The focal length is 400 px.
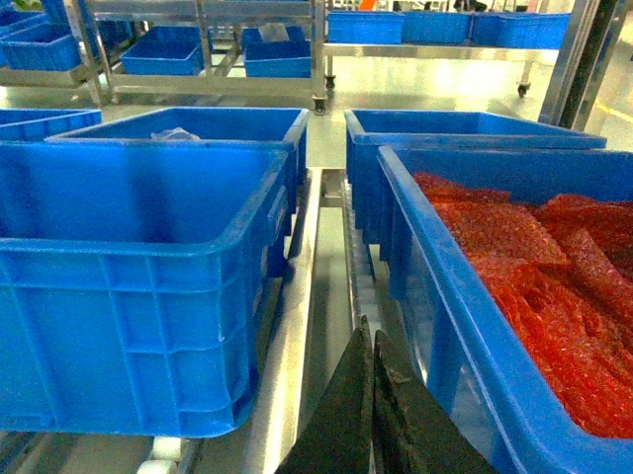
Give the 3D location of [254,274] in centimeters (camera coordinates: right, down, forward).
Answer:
(-5.7, 2.5, 33.3)

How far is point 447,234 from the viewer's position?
0.870 feet

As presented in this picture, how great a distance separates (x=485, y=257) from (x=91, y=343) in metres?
0.34

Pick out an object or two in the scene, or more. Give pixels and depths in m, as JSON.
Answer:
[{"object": "box", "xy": [130, 277], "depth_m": 0.241}]

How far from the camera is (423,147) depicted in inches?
21.87

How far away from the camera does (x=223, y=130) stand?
3.188 ft

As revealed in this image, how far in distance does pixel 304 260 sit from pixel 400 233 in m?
0.17

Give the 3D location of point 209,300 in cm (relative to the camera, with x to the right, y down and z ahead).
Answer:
(-7.3, 3.6, 25.4)

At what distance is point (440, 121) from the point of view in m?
0.95

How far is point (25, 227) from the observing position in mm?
586

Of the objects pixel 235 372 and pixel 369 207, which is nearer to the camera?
pixel 235 372

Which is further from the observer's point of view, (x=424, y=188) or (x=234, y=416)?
(x=424, y=188)

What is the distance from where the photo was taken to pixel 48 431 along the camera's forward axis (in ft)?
0.96

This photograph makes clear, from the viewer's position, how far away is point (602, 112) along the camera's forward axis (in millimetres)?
816

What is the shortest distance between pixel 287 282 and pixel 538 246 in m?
0.29

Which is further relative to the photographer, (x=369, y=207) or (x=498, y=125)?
(x=498, y=125)

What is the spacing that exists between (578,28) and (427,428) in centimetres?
90.8

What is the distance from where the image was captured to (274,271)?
49.5 cm
